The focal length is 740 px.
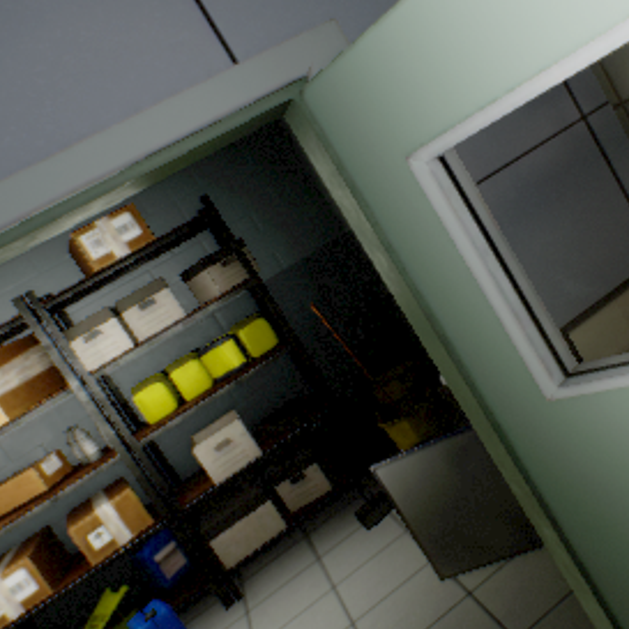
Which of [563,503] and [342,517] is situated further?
[342,517]

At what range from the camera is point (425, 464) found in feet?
10.4

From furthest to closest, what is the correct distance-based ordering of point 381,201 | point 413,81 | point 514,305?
point 381,201, point 514,305, point 413,81

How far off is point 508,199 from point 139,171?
0.97m

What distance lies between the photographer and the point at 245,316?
566 centimetres

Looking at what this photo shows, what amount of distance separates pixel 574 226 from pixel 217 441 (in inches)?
128

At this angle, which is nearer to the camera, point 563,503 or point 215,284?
point 563,503

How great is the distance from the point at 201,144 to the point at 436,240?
63 cm

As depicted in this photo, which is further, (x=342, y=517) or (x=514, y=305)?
(x=342, y=517)

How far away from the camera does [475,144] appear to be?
2002 mm

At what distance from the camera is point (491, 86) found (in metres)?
1.41

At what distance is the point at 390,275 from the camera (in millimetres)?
2069

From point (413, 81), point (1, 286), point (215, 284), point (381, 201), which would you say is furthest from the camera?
point (1, 286)

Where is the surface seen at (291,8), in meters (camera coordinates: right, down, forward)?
(-0.05, -0.80, 1.92)

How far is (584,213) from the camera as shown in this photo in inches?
81.0

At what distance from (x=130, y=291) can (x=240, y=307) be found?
759 millimetres

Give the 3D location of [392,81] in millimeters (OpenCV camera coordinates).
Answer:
(179, -515, 1592)

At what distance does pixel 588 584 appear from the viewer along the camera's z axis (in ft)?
6.79

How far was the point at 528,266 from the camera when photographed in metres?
2.03

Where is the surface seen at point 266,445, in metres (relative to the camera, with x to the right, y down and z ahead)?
(-0.27, 0.84, 5.02)

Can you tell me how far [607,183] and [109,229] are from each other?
3.42 meters

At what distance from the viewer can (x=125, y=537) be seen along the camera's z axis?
15.9 feet

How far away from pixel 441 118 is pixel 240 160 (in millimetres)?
4230
